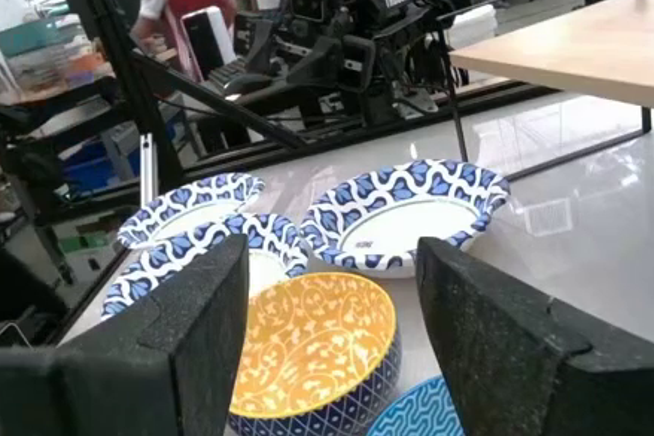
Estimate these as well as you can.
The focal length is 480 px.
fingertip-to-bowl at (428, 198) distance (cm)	41.4
